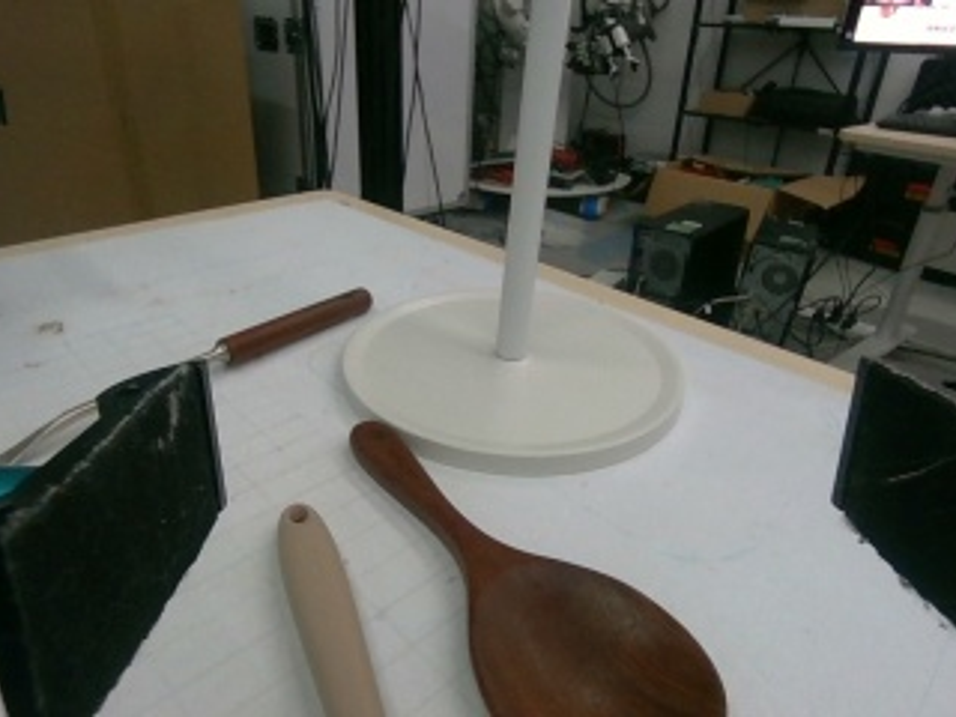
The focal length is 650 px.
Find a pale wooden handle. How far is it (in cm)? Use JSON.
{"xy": [318, 590], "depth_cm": 23.4}
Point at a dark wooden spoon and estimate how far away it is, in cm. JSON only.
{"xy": [581, 649], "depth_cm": 21.5}
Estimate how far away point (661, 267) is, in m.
1.673
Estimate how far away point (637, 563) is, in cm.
27.0
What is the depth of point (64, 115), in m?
1.646
